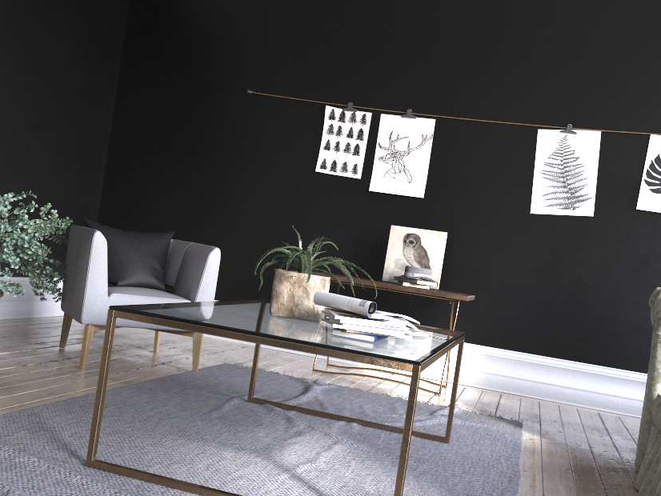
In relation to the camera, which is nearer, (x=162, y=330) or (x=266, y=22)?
(x=162, y=330)

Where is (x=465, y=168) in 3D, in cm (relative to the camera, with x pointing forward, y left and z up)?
(564, -107, 63)

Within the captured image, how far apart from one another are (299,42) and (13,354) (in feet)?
11.3

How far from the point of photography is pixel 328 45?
602 cm

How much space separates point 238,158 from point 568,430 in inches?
138

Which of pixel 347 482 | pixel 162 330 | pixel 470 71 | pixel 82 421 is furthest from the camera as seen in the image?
pixel 470 71

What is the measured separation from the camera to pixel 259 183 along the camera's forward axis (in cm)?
613

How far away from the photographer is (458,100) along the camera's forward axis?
224 inches

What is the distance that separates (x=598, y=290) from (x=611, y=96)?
4.86 feet

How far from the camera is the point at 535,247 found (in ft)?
17.9

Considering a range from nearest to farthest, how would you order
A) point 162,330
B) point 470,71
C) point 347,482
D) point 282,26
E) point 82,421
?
point 347,482, point 82,421, point 162,330, point 470,71, point 282,26

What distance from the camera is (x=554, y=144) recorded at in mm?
5461

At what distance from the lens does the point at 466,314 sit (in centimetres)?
558

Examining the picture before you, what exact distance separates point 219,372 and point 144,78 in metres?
3.19

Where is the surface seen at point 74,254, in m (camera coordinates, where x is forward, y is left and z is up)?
(4.42, 1.58, -0.04)

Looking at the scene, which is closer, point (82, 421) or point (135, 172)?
point (82, 421)

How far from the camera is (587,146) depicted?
5.39 m

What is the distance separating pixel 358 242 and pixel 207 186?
1.45m

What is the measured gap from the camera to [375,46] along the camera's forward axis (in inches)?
232

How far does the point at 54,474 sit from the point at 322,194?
392cm

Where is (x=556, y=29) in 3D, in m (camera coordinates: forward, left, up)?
(5.51, -1.76, 1.70)

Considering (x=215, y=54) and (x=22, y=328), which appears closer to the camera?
(x=22, y=328)

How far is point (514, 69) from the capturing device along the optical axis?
5.58 meters
